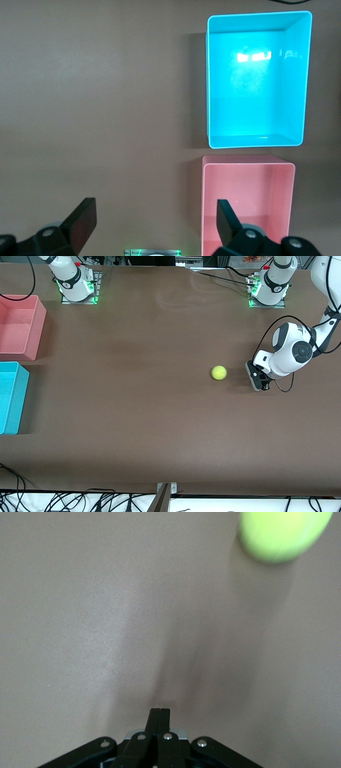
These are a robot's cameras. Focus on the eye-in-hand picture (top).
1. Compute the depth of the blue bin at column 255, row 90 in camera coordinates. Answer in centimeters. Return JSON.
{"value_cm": 60.2}
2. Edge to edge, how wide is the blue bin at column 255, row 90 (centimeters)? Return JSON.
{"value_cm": 24.7}
